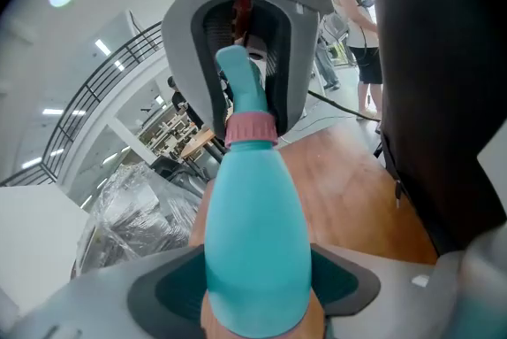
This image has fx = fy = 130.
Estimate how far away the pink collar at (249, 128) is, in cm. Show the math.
Actual size ≈ 2.6 cm
Edge pixels: (226, 130), (275, 127)
Size in the image = √((275 − 226)² + (130 − 127)²) = 49 px
Depth = focal length × actual size / size in the image = 130 × 2.6 / 49 = 6.9 cm
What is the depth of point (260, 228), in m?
0.059
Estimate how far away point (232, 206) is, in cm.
6.2
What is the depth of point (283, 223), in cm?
6.2
